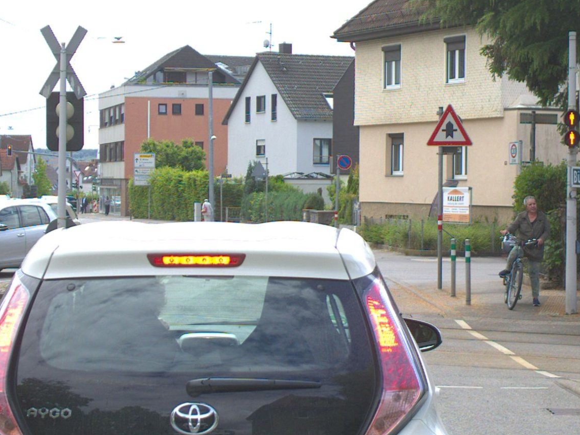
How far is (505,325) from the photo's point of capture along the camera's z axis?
24.0 m

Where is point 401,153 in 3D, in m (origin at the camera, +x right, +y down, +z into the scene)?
(3.62, -2.07, 56.90)

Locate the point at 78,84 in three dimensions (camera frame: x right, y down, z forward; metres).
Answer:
(-3.60, -2.26, 29.61)

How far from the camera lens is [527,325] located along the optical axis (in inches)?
943

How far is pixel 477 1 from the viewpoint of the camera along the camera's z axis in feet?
87.3

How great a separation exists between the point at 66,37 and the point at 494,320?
960 centimetres

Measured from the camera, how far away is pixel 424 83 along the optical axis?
181ft

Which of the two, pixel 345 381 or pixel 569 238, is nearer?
pixel 345 381

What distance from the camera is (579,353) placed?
2012 centimetres

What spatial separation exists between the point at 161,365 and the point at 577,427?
8.43 m

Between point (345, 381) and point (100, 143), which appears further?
point (100, 143)

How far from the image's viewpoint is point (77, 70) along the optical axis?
29.6 meters

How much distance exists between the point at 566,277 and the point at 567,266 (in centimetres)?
21

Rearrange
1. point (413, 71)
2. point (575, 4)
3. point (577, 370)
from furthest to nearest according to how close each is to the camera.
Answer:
point (413, 71), point (575, 4), point (577, 370)

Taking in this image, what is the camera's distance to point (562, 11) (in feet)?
83.5

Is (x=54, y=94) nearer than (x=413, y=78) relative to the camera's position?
Yes

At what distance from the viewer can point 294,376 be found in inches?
206

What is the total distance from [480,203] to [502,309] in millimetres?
24340

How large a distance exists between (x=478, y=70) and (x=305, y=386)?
158 feet

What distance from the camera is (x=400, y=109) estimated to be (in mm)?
56581

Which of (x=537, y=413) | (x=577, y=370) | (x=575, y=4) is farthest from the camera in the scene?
(x=575, y=4)

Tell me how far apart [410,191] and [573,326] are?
32564 mm

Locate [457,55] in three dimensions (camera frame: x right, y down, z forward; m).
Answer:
(5.14, -4.94, 53.42)
